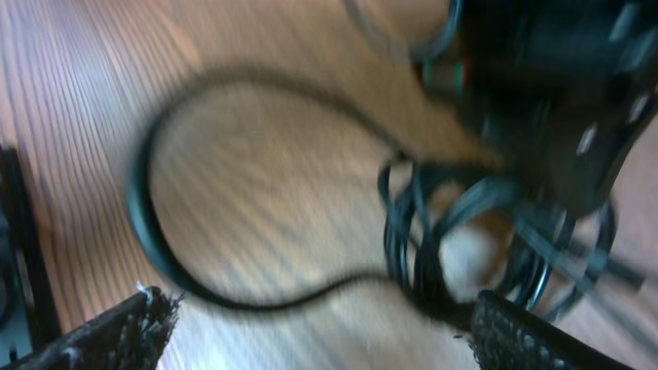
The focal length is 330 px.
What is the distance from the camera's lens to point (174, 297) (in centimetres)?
25.5

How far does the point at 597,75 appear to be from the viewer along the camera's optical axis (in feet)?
0.278

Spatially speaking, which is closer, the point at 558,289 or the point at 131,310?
the point at 131,310

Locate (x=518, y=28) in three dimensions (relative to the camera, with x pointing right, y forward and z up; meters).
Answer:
(0.057, 0.098, 0.046)

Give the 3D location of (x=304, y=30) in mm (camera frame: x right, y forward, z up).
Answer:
(-20, 304, 140)

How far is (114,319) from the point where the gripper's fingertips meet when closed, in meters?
0.051

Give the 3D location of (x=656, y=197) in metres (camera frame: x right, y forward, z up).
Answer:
(0.209, 0.209, -0.009)

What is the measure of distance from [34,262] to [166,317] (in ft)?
0.906

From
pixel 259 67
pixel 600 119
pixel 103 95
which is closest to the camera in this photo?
pixel 600 119

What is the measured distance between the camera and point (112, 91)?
33.1 cm

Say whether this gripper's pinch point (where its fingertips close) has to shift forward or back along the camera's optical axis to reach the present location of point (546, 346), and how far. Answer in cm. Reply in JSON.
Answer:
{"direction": "back", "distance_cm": 2.9}

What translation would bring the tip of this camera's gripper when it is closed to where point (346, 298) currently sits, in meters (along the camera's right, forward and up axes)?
(0.014, 0.134, -0.044)

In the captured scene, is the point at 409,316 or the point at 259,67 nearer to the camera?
the point at 409,316

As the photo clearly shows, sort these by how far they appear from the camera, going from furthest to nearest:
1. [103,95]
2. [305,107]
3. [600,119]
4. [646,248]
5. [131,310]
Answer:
1. [103,95]
2. [305,107]
3. [646,248]
4. [600,119]
5. [131,310]

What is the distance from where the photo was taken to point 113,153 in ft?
1.009

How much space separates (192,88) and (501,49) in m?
0.277

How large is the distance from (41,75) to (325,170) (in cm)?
34.2

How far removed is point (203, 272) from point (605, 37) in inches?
10.28

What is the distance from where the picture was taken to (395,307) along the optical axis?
0.221m

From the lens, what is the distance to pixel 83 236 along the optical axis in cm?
28.7

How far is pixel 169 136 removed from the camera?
0.984ft

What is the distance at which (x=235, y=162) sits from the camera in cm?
27.8

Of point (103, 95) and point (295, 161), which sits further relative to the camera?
point (103, 95)

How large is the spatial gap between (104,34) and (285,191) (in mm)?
285

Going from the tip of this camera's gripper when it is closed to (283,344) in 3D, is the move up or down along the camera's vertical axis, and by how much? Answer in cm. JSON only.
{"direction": "down", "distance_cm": 7.6}

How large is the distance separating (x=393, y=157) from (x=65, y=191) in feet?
0.979

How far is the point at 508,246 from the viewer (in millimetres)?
218
